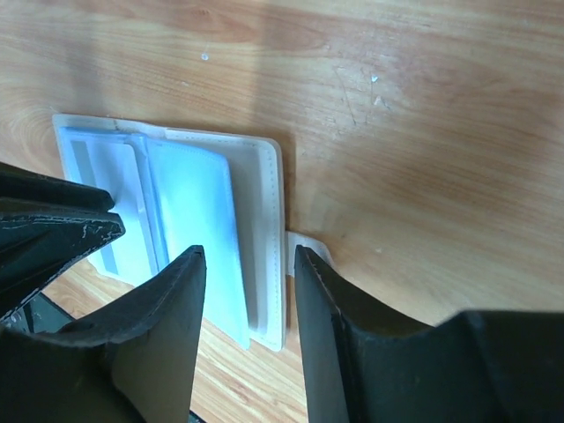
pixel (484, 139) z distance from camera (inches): 4.5
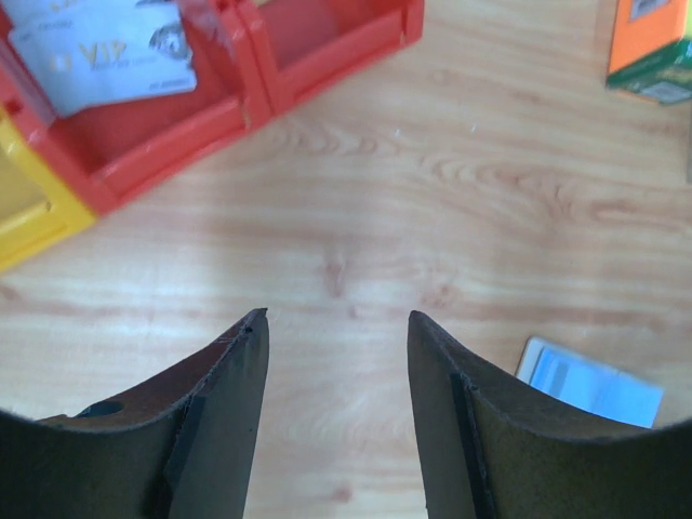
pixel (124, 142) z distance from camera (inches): 11.6
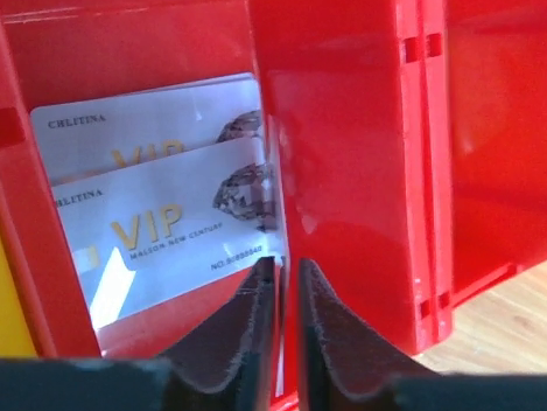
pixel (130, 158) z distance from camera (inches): 7.1
